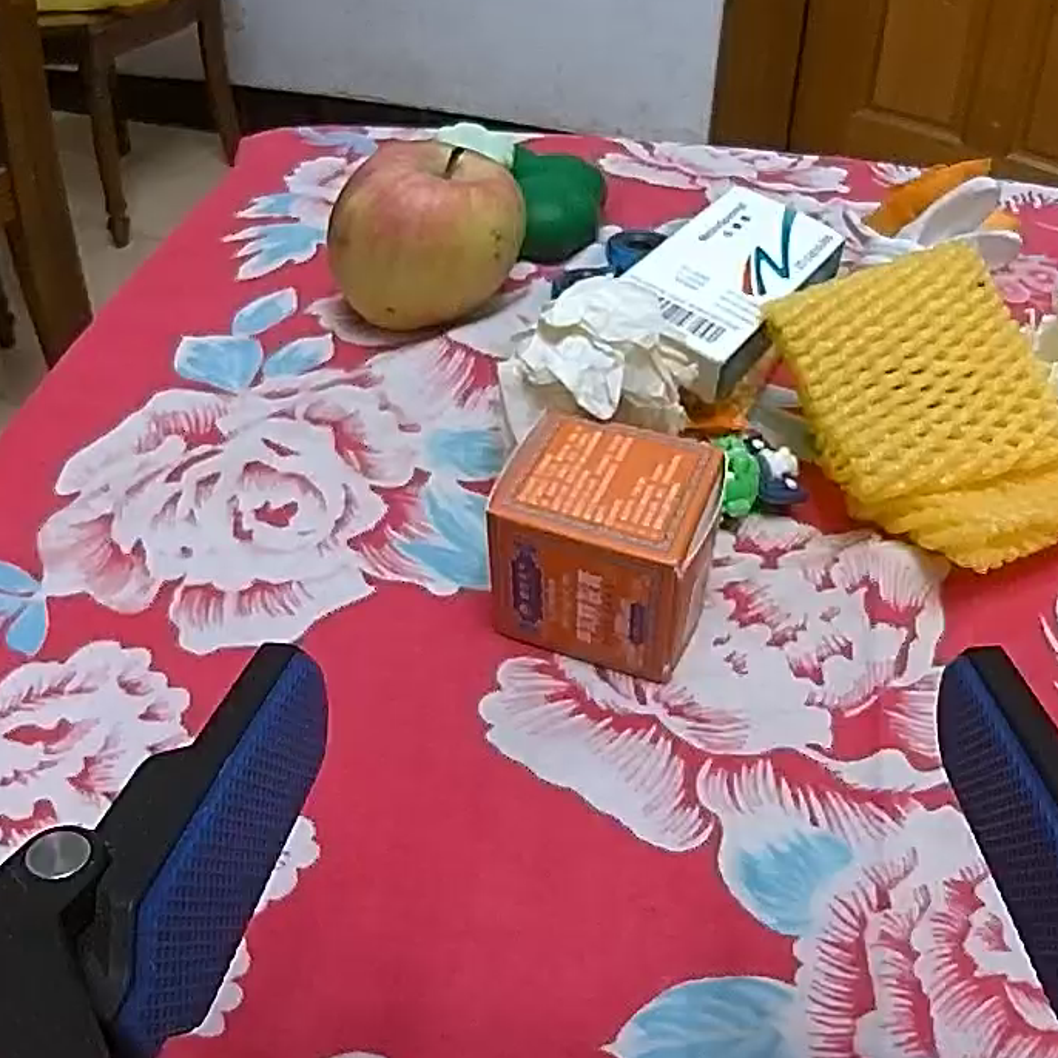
gripper opening for the apple at [426, 229]:
69 mm
closer: the white carton at [742, 249] or the small orange box at [605, 514]:
the small orange box
estimated depth of the apple at [426, 229]:
322 mm
